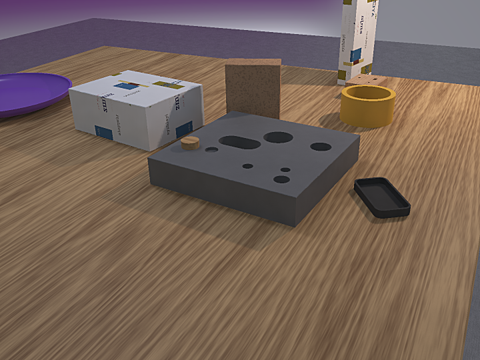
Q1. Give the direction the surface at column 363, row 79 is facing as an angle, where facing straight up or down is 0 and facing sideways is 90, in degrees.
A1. 0°

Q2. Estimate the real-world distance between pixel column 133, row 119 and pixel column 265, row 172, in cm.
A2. 26.4 cm

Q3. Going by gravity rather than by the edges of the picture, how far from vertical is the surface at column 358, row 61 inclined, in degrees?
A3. 0°

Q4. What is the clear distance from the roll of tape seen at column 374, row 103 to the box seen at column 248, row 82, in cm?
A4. 11.0 cm

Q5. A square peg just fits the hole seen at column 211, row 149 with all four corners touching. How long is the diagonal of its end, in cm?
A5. 1.9 cm

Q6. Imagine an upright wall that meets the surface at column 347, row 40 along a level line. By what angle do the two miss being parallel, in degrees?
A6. 0°

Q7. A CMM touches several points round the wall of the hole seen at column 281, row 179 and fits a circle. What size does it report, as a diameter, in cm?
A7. 2.0 cm

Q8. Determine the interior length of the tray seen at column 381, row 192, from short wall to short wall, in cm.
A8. 7.9 cm

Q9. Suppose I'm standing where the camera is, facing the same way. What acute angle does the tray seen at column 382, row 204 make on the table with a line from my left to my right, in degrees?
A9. 81°

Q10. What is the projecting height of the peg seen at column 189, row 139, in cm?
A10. 1.0 cm

